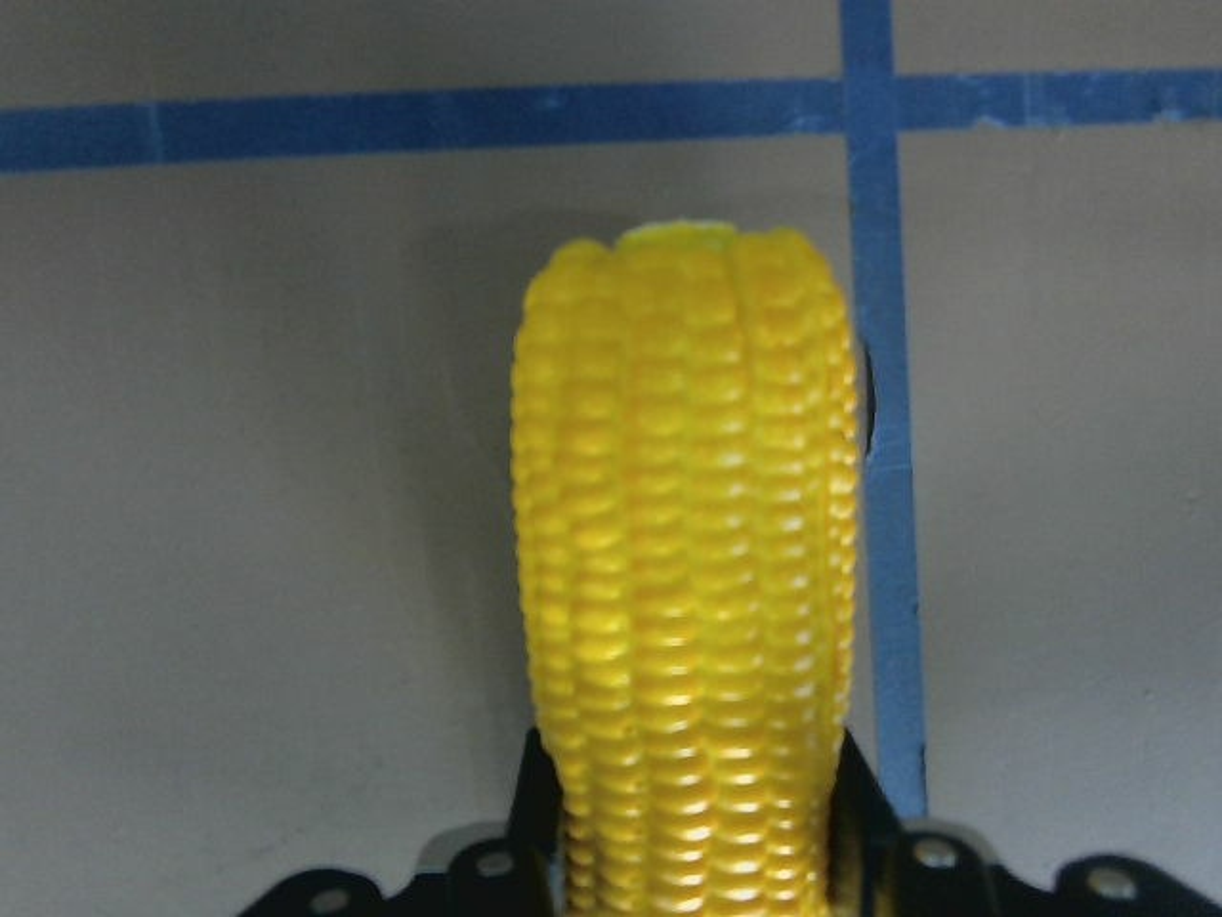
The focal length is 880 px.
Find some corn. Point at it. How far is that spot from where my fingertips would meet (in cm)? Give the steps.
Where the fingertips would meet: pixel (684, 778), depth ≈ 16.0 cm
Corn: pixel (684, 377), depth ≈ 11.6 cm
Ahead = object depth − fingertip depth = 11.6 − 16.0 = -4.4 cm
Right of the fingertips ≈ -0.3 cm
Down from the fingertips ≈ -6.9 cm
Distance = √(ahead² + right² + down²) = √((-4.4)² + (-0.3)² + (-6.9)²) = 8.2 cm
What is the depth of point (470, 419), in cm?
15.3
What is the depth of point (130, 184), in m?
0.142
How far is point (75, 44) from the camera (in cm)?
13.9
